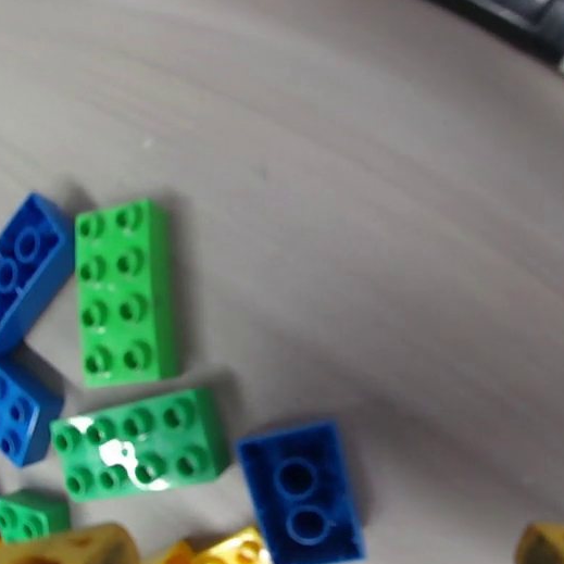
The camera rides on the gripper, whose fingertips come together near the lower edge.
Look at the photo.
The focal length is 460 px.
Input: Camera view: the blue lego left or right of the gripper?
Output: Left
